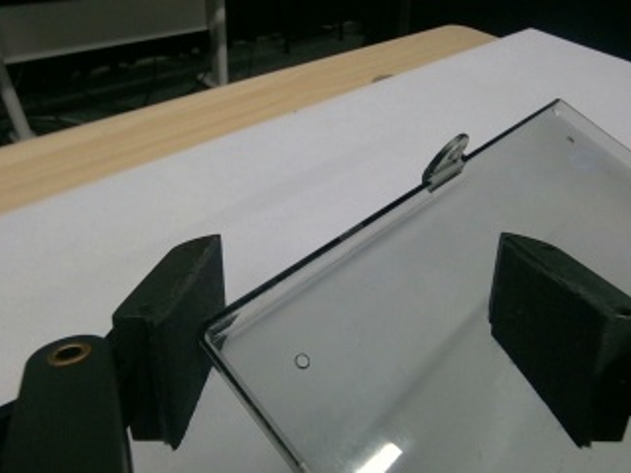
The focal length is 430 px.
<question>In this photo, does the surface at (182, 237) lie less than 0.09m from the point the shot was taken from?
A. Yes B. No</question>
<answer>B</answer>
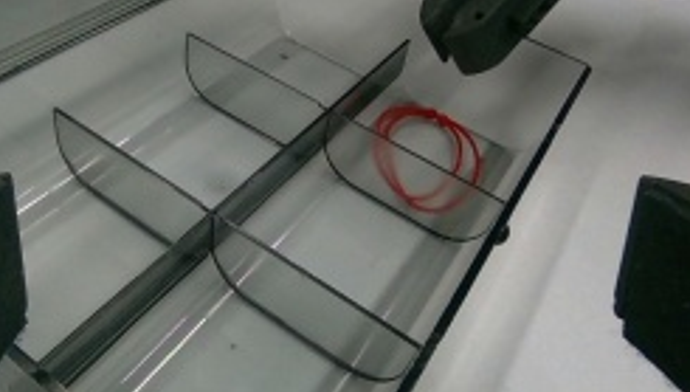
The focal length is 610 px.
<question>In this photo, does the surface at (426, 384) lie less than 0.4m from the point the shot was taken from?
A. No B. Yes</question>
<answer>B</answer>
